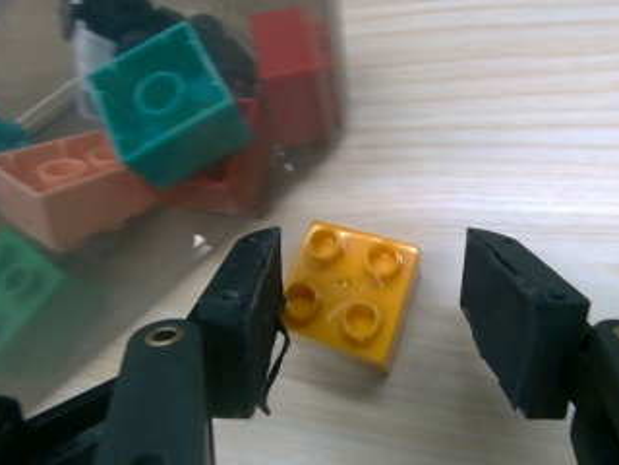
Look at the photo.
- how far away is point (565, 363) from point (442, 90)
Give it in centimeters.
- 11.5 centimeters.
- Estimate the real-world distance between point (436, 239) and point (294, 235). Give it in centimeters.
- 4.6 centimeters.
- Determine whether point (115, 47) is located at a distance greater than 6 centimeters from the camera. True or false?
- True.
- what's the real distance point (397, 343) to point (115, 47)
Give it in centimeters.
- 11.7 centimeters.
- Does point (397, 343) appear deeper in the image than point (442, 90)? True or false?
- False.
- whether point (144, 163) is farther from the viewer than point (436, 239)
True or false?
- False.
- Guess how far point (294, 235) is from the lens. Give it in centimeters.
- 14.3 centimeters.
- What's the depth to point (565, 363) (centimeters)?
- 6.8 centimeters.
